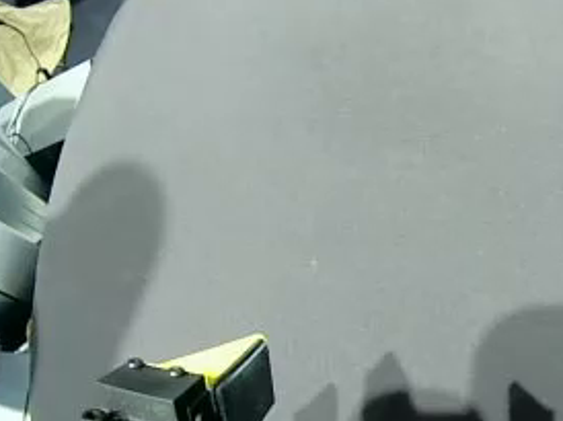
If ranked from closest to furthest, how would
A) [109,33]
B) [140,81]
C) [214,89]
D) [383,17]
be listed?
[383,17], [214,89], [140,81], [109,33]

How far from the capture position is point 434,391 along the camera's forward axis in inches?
7.44

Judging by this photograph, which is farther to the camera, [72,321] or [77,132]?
[77,132]

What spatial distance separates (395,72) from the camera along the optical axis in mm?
278

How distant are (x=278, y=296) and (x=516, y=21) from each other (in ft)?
0.824

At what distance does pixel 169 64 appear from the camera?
0.378 metres

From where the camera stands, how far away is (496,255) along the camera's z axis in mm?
203

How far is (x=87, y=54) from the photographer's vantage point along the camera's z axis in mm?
1875

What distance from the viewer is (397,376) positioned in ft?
0.654

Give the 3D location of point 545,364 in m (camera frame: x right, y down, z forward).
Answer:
(0.120, 0.078, 0.171)

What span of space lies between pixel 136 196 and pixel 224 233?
0.301 feet

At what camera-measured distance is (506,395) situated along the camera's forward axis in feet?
0.570

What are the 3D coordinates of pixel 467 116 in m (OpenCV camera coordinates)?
(0.112, -0.059, 0.244)

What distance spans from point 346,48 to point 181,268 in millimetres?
193

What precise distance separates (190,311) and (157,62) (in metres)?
0.240

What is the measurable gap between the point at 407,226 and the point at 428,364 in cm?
7.6

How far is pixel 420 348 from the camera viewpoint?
0.201m

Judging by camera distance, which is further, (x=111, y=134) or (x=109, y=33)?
(x=109, y=33)

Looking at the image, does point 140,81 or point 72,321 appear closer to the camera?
point 72,321

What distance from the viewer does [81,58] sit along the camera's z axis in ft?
6.155

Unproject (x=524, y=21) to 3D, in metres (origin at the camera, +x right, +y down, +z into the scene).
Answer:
(0.169, -0.140, 0.258)

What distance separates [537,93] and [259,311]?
8.48 inches

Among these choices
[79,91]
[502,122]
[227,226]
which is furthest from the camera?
[79,91]
